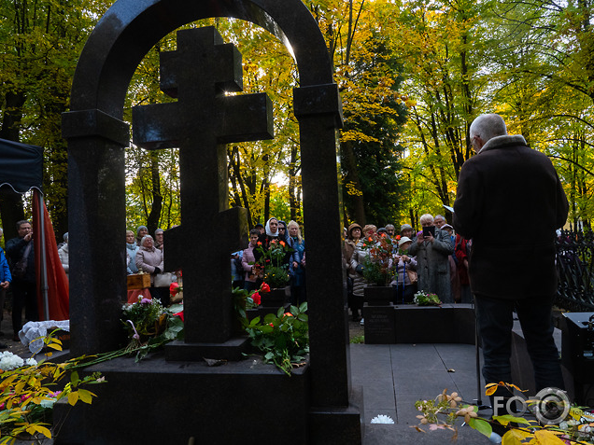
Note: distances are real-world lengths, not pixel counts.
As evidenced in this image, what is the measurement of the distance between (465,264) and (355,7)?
673 centimetres

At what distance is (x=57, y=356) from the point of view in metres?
4.31

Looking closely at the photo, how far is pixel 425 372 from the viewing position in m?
5.05

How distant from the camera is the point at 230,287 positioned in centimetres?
318

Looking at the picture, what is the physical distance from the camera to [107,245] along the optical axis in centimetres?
326

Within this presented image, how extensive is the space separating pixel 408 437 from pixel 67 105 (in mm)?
13612

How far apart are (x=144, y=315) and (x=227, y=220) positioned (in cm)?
103

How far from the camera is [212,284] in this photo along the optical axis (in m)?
3.04

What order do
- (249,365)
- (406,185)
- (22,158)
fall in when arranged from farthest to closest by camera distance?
(406,185) > (22,158) > (249,365)

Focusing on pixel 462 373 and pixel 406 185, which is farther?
pixel 406 185

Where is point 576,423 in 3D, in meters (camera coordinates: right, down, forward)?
(0.95, 0.68, 1.50)

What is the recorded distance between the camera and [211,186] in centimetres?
309

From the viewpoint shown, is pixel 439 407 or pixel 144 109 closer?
pixel 439 407

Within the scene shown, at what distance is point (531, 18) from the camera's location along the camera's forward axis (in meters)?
12.0

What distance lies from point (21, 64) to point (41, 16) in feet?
8.02

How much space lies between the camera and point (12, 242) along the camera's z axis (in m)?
7.53

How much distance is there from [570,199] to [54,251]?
22.4 m

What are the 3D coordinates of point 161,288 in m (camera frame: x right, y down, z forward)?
(-2.79, 1.36, 8.99)

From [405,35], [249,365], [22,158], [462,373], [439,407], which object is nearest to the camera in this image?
[439,407]

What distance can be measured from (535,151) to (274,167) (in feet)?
44.9

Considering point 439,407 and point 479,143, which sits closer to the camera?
point 439,407

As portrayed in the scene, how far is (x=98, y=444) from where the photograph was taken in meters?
2.80

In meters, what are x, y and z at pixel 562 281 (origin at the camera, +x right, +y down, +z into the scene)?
(3.89, 0.86, 6.45)
